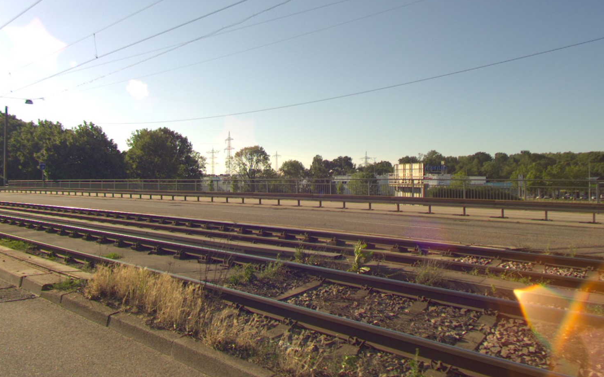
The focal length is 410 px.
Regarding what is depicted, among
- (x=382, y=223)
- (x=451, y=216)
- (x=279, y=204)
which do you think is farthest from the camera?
(x=279, y=204)

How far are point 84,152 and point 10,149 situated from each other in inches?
637

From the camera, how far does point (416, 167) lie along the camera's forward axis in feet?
134

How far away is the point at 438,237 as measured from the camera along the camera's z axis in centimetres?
1017

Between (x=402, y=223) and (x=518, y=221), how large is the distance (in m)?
4.15

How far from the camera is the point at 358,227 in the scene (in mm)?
11818

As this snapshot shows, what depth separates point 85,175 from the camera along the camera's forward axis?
50837mm

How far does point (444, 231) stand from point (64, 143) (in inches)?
2106

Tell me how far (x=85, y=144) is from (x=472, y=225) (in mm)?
53970

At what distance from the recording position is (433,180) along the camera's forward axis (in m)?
20.0

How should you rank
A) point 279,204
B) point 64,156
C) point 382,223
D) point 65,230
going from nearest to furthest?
point 65,230, point 382,223, point 279,204, point 64,156

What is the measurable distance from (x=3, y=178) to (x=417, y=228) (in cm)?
6537

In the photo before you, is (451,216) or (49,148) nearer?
(451,216)

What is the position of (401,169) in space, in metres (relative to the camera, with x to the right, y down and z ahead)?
(10.42, -2.02, 43.42)

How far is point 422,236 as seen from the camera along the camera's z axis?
10303 millimetres

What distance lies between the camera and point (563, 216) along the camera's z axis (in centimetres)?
1568

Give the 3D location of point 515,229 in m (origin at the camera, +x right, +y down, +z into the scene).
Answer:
(6.07, 1.13, 12.04)

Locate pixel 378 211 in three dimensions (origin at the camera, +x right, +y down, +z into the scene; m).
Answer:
(3.34, 0.96, 18.13)

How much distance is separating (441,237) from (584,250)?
2767mm

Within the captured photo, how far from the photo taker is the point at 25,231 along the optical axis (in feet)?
35.2

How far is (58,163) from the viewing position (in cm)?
4984

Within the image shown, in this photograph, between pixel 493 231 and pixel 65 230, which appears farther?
pixel 493 231

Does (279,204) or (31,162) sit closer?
(279,204)
